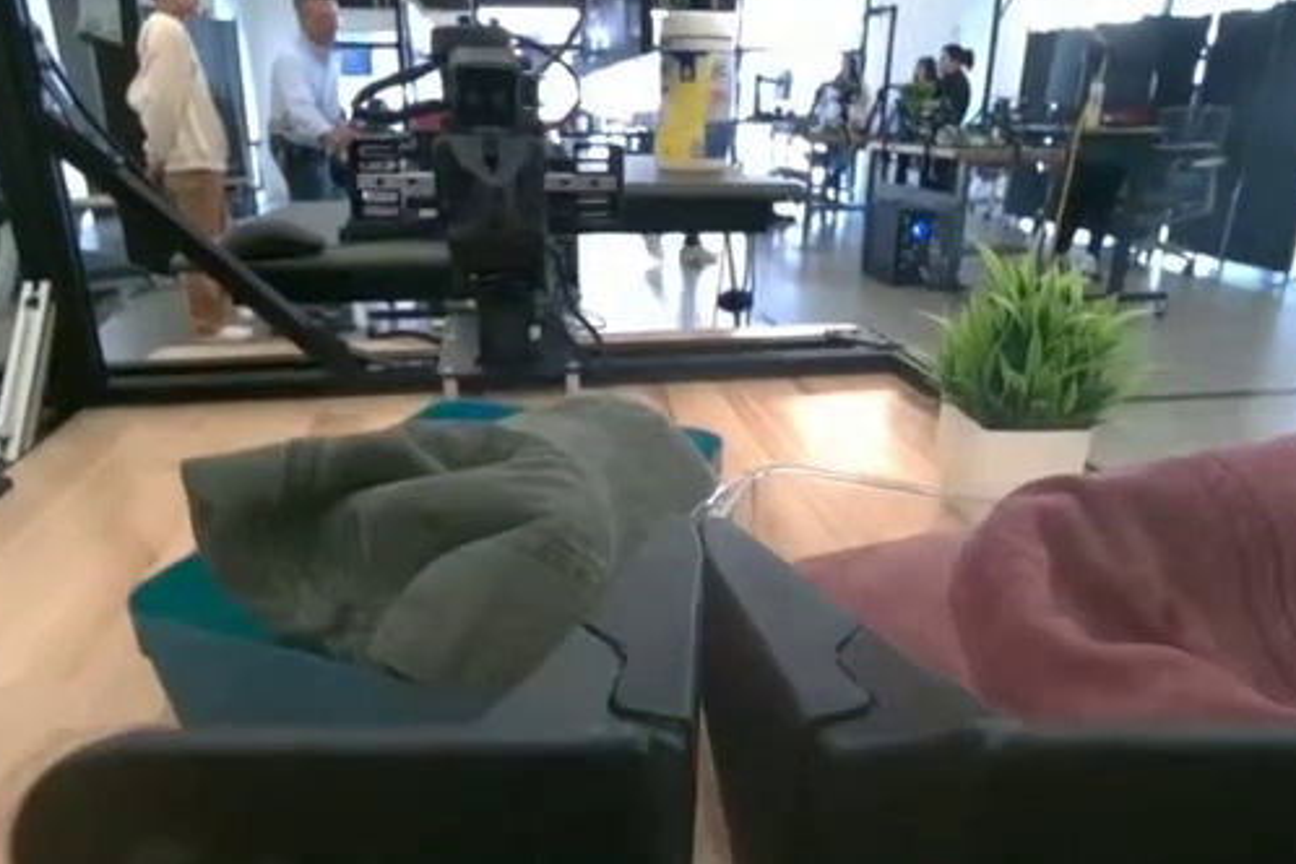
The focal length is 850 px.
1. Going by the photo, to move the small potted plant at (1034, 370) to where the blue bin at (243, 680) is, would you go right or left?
Left.
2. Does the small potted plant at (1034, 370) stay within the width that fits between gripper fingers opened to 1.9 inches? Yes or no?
No.
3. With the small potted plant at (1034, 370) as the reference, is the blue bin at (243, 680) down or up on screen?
Down.
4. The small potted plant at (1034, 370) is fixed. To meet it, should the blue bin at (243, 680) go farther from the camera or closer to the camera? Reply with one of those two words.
Farther.
